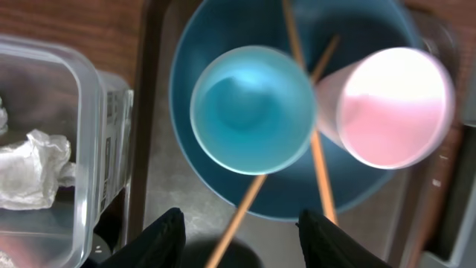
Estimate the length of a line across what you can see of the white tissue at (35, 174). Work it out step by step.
Actual size ≈ 6.2 cm
Edges: (35, 129), (35, 208)
Apparent size = 208 - 129 = 79 px
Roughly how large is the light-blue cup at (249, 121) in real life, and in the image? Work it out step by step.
Actual size ≈ 7.6 cm
Edges: (237, 172), (268, 48)
Apparent size = sqrt((268 - 237)^2 + (172 - 48)^2) = 128 px
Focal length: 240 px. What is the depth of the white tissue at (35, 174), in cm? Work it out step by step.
Depth = focal length * actual size / apparent size = 240 * 6.2 / 79 = 18.8 cm
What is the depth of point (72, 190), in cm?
22.2
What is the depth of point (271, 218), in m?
0.199
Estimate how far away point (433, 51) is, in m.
0.241
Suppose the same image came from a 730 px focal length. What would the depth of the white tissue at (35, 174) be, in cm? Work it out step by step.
Depth = focal length * actual size / apparent size = 730 * 6.2 / 79 = 57.3 cm
